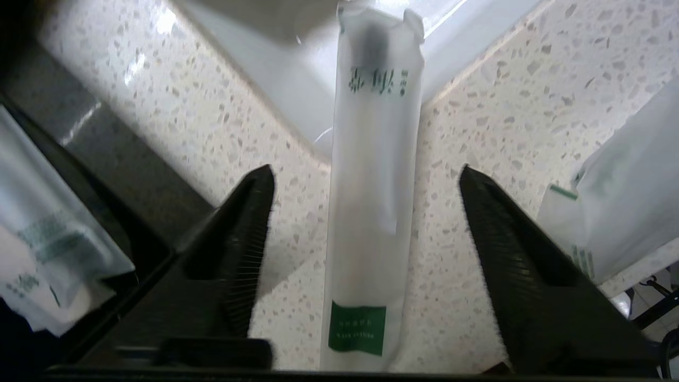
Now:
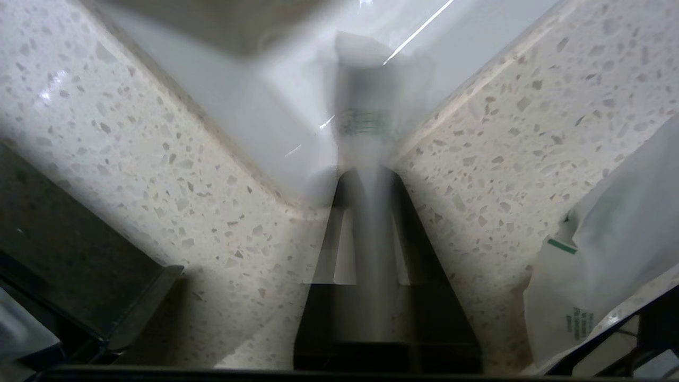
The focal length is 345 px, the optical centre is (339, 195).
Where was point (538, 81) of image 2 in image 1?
[547, 46]
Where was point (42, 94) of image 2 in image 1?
[131, 66]
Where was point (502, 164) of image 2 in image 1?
[514, 124]
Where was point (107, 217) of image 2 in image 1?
[173, 167]
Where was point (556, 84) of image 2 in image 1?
[565, 48]
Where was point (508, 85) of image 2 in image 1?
[518, 50]
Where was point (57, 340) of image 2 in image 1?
[133, 267]
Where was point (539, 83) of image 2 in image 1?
[548, 47]
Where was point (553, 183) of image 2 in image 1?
[563, 143]
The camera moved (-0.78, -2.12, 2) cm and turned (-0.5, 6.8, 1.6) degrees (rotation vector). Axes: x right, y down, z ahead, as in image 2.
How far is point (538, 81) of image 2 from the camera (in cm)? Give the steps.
Same point in image 1: (547, 46)
Lens distortion: small
With the camera's turn undone = (547, 46) rotated by (0.5, -6.8, -1.6) degrees = (491, 47)
Shift in x = 491 - 538 = -47 px
Pixels from centre = 491 - 339 = 152 px
Depth = (focal length * move right - pixels from centre * move ahead) / shift = (345 * (-0.78) - 152 * 2) / (-47) = (-269.1 - 304) / (-47) = -573.1 / (-47) = 12.2 cm
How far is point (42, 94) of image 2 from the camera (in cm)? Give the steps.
Same point in image 1: (131, 66)
Lens distortion: small
With the camera's turn undone = (131, 66) rotated by (0.5, -6.8, -1.6) degrees = (66, 58)
Shift in y = 58 - 94 = -36 px
Pixels from centre = 58 - 195 = -137 px
Depth = (focal length * move down - pixels from centre * move ahead) / shift = (345 * (-2.12) - (-137) * 2) / (-36) = (-731.4 - (-274)) / (-36) = -457.4 / (-36) = 12.7 cm
